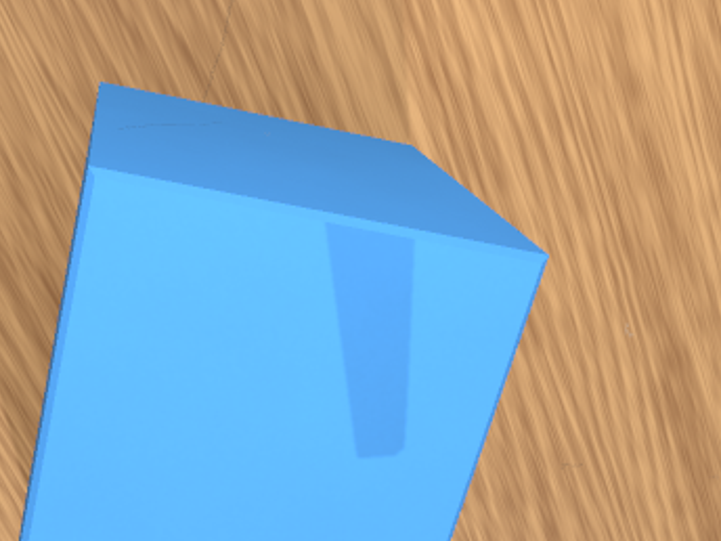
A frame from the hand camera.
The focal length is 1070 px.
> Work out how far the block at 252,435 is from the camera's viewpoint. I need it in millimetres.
It's roughly 139 millimetres from the lens.
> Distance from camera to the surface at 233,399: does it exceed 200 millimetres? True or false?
False.
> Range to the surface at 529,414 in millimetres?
Close to 229 millimetres.
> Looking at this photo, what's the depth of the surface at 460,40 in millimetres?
Roughly 201 millimetres.
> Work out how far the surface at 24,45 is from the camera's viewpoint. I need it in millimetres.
About 184 millimetres.
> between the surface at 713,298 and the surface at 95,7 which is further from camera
That's the surface at 713,298.
